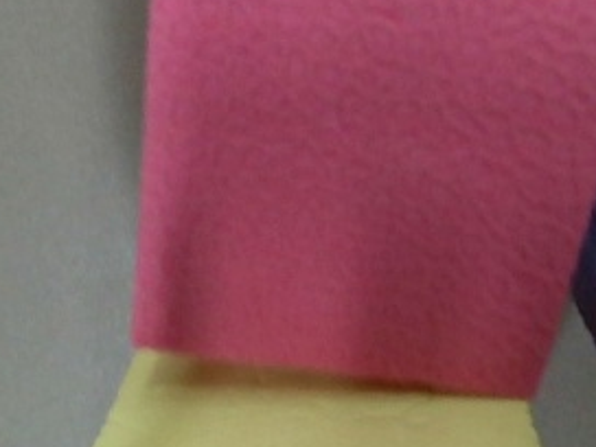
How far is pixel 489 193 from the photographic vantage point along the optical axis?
0.107m

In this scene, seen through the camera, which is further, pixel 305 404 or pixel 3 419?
pixel 3 419

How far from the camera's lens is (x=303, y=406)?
0.397 ft

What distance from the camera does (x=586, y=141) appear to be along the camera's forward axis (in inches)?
4.06

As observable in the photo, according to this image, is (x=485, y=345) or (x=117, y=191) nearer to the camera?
(x=485, y=345)

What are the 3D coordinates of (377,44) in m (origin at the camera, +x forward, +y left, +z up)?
(0.100, -0.010, 0.021)

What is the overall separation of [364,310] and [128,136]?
0.078 metres

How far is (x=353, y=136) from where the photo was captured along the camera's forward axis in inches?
4.14

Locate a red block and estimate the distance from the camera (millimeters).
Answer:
(375, 143), 105 millimeters

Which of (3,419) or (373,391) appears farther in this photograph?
(3,419)

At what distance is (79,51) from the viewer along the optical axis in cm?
16.8

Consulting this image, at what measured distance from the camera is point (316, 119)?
0.343ft

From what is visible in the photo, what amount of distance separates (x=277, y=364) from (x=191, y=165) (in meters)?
0.031

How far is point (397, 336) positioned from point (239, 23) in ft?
0.153

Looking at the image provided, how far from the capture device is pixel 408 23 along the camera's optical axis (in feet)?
0.323

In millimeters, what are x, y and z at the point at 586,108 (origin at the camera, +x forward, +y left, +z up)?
(101, -35, 14)

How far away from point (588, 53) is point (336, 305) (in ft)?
0.151

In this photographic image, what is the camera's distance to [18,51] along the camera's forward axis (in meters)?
0.169
